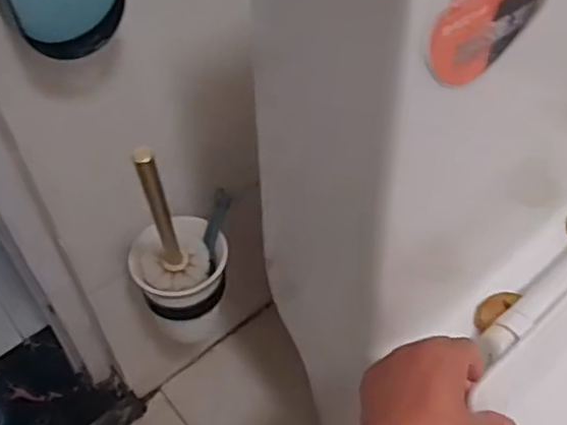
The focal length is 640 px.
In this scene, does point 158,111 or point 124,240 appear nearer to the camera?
point 158,111

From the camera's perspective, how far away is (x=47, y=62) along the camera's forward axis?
512 millimetres

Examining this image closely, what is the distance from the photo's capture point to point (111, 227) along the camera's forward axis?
701mm

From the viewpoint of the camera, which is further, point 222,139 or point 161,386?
point 161,386

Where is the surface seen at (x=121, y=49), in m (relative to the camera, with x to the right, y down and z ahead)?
(-0.149, -0.151, 0.574)

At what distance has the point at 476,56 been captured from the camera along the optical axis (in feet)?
1.15

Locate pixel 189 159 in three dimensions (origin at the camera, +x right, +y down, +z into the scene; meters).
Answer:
(-0.105, -0.061, 0.707)

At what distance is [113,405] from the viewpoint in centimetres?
89.1

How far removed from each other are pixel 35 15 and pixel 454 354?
379 mm

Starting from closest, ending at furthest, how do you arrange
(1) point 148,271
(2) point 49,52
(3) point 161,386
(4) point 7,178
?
(2) point 49,52 < (4) point 7,178 < (1) point 148,271 < (3) point 161,386

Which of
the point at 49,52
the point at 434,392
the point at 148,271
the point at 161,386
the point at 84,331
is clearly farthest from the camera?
the point at 161,386

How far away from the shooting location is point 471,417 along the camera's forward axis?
42.7 cm

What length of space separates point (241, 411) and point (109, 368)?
19.9 cm

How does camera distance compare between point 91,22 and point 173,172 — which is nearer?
point 91,22

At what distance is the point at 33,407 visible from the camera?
0.87 m

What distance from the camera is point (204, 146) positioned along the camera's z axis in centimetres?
71.0

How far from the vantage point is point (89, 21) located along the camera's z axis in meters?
0.49

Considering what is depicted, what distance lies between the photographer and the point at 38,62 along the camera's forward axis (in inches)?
19.85

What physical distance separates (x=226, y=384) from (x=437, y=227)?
1.587 ft

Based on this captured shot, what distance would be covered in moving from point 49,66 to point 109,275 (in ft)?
0.98

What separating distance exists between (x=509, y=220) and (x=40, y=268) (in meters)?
0.50

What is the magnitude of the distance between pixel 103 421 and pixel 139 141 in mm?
431

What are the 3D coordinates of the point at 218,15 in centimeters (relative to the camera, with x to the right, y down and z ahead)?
(-6.7, -20.1, 63.3)
